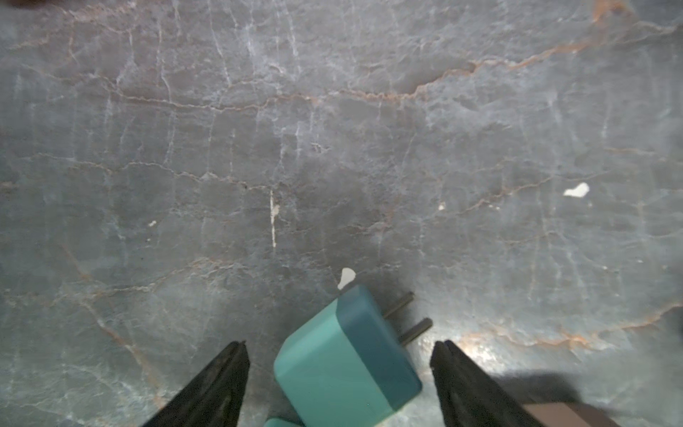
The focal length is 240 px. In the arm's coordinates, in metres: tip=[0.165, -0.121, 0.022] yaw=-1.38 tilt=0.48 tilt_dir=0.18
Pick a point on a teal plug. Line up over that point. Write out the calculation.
Teal plug: at (333, 377)
Where the gripper would land: (339, 351)
Offset right in the image ≈ -0.002 m
Offset up in the image ≈ -0.008 m
Image right, in the arm's axes = (cos(yaw), sin(yaw)) = (cos(-1.38), sin(-1.38)) = (0.190, -0.982)
Image up, in the arm's axes = (-sin(yaw), cos(yaw)) = (0.982, 0.190)
Move = offset right * image right + offset up * image up = -0.002 * (0.190, -0.982) + (-0.008) * (0.982, 0.190) = (-0.008, 0.000) m
Target = tip + move = (0.165, -0.121) + (-0.008, 0.000) = (0.157, -0.121) m
Length of the move = sqrt((-0.008)^2 + 0.000^2) = 0.008 m
Lined up before moving (within 0.02 m)? 0.008 < 0.02, so yes
